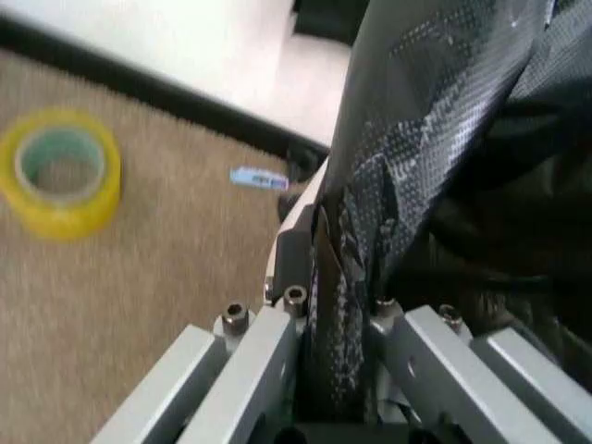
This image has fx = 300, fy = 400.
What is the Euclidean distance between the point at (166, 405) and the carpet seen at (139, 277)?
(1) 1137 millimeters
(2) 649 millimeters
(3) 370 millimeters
(3)
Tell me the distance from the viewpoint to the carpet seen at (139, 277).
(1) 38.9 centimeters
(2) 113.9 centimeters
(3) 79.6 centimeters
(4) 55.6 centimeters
(1)
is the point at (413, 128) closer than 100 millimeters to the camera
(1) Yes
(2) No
(1)
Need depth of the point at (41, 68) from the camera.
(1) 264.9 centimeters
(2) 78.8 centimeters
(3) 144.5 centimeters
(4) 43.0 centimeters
(4)
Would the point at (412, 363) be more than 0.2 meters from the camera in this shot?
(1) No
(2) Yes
(1)
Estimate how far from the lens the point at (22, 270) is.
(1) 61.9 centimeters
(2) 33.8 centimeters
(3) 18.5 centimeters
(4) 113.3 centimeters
(2)
